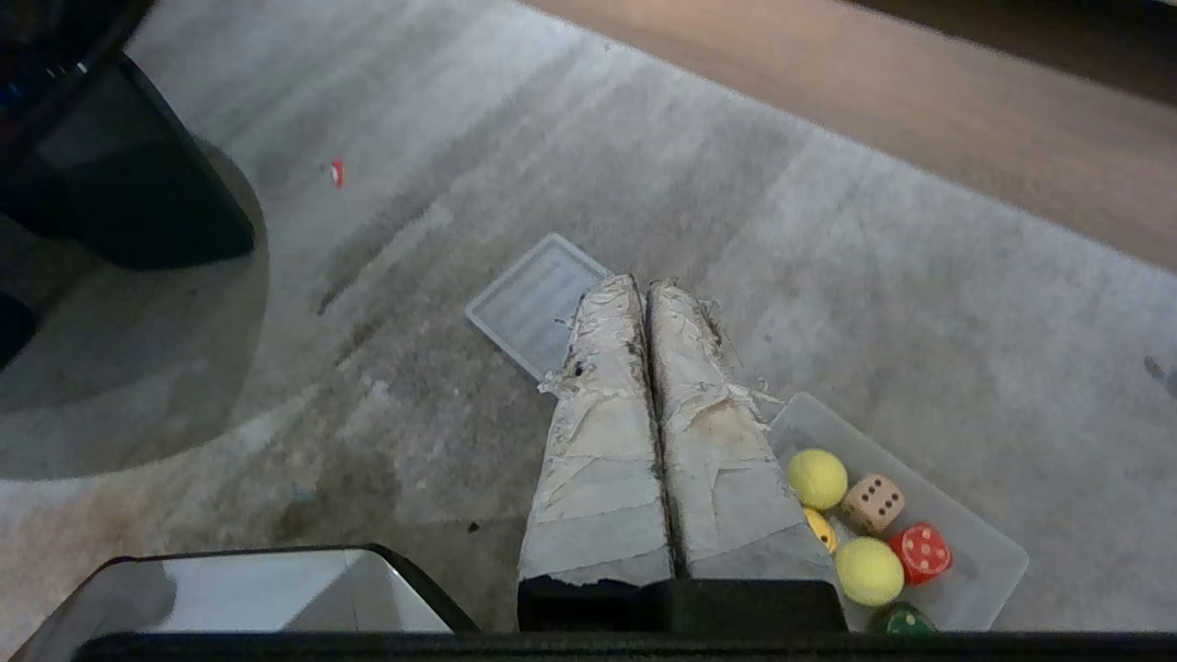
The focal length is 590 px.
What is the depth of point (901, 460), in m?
0.680
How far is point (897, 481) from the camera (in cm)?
62.1
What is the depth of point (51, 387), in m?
0.866
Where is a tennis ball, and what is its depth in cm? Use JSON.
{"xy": [815, 472], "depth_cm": 62.7}
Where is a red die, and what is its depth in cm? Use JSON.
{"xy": [921, 548], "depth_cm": 58.7}
